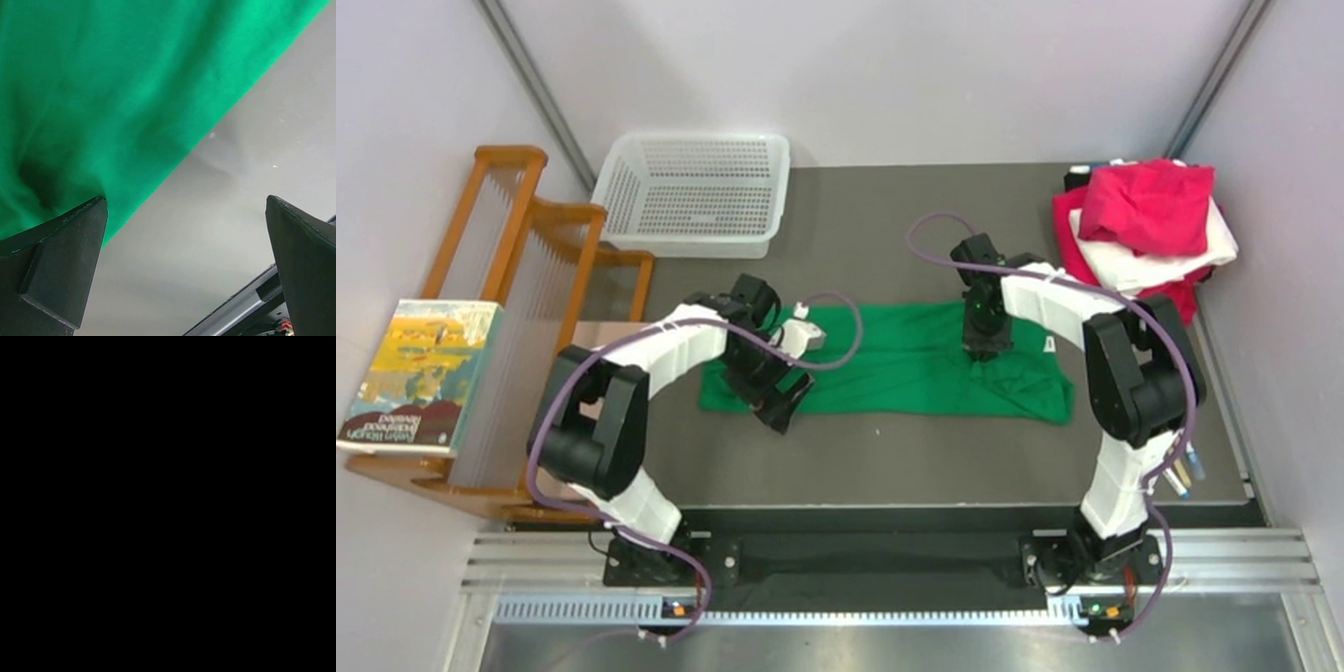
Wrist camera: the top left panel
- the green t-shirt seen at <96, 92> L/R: left
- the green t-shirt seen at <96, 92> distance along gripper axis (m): 0.016
